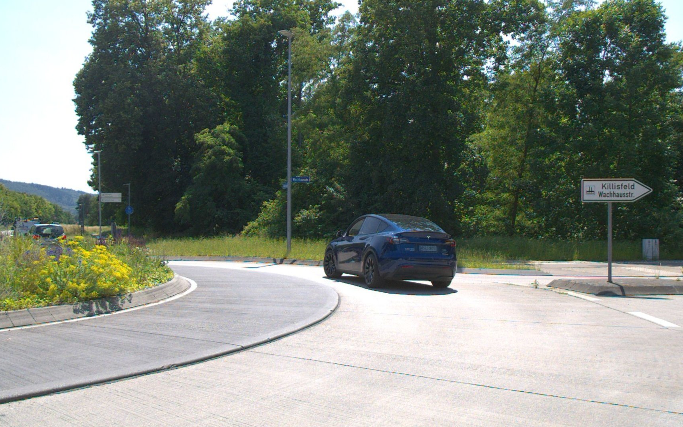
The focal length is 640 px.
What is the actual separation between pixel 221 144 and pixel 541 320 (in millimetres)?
40596

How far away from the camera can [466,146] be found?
33.2 meters

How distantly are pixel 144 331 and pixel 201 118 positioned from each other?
49.2 meters

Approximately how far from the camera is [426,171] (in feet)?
113

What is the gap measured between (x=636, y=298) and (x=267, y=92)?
4624cm

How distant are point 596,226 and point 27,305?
29.1 meters

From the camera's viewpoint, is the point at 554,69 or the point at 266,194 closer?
the point at 554,69

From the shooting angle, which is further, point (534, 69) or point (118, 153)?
point (118, 153)

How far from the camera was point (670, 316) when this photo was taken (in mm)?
10749

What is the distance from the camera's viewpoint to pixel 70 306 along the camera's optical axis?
888 centimetres

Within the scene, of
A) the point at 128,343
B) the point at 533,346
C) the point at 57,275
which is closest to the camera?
the point at 128,343

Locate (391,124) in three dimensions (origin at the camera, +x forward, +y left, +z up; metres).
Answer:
(33.41, -2.58, 4.42)

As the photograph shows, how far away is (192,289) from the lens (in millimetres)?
12596

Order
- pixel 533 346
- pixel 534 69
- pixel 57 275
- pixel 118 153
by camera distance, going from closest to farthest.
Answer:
pixel 533 346 < pixel 57 275 < pixel 534 69 < pixel 118 153

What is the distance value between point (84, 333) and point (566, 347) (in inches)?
231

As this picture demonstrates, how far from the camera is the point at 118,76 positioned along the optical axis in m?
51.2

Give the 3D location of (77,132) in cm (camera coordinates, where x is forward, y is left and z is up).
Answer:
(5392, 2219, 650)

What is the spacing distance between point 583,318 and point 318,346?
4.93m

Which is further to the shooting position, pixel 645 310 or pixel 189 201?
pixel 189 201

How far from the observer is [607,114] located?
100ft

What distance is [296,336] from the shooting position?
7933 mm

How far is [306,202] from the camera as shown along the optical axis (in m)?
37.9

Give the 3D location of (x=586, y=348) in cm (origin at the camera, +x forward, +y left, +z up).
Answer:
(795, -300, -158)
